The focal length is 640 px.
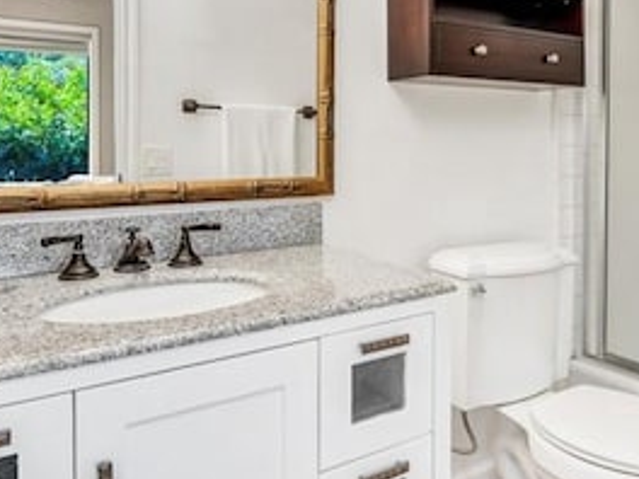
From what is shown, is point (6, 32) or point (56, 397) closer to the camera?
point (56, 397)

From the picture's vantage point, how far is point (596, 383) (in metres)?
2.20

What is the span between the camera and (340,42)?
5.69 ft

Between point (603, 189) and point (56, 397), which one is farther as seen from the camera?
point (603, 189)

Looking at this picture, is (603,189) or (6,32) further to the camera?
(603,189)

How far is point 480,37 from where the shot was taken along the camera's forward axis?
66.6 inches

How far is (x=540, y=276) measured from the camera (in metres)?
1.84

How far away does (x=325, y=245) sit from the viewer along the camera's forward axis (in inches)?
69.5

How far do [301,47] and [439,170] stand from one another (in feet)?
1.92

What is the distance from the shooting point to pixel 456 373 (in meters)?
1.83

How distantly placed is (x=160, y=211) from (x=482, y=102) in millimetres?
1064

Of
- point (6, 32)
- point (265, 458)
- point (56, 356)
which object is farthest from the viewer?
point (6, 32)

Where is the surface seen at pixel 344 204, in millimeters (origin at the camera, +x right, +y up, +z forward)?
(84, 106, 1805)

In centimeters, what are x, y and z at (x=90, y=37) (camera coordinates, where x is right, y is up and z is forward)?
(-49, 45, 145)

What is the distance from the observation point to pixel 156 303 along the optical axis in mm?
1452

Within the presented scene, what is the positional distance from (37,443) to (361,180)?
3.50ft

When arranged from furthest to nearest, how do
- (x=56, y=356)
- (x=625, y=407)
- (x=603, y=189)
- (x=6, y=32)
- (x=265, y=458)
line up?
(x=603, y=189) → (x=625, y=407) → (x=6, y=32) → (x=265, y=458) → (x=56, y=356)

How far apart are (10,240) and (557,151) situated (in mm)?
1678

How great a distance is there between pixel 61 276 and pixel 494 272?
1.07m

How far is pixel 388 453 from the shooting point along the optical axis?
4.19 feet

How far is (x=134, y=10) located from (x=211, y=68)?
0.21 meters

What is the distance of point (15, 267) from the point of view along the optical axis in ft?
4.73

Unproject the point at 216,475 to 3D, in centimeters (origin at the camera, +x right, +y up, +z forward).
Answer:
(-15, -36, 111)
